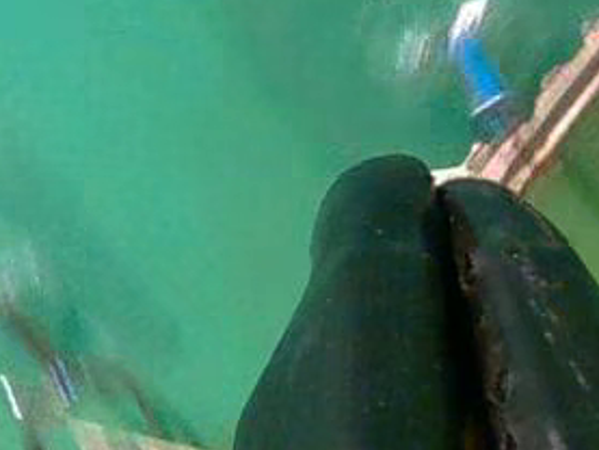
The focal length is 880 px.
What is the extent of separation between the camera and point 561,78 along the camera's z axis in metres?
0.105

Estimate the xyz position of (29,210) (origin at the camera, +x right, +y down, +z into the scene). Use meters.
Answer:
(-0.049, -0.003, 0.163)

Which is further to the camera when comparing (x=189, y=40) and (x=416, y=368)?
(x=189, y=40)

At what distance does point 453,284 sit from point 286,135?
0.058 meters

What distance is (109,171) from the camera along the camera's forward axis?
151 mm

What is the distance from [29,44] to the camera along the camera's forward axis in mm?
140

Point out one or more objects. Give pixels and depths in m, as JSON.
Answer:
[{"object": "key", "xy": [556, 96], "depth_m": 0.106}]

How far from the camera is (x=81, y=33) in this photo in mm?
135

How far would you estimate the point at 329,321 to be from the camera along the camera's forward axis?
70mm

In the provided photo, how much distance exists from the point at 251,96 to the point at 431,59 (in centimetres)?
2.9

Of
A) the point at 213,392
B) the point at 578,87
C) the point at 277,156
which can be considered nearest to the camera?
the point at 578,87

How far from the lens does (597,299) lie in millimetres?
73

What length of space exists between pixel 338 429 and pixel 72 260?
0.114 metres

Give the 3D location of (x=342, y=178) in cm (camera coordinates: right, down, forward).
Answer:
(0.5, -0.5, 9.7)

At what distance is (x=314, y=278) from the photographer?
0.079 meters

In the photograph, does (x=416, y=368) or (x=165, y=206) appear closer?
(x=416, y=368)

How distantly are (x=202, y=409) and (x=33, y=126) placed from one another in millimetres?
64

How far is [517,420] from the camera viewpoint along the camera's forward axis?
0.064 meters
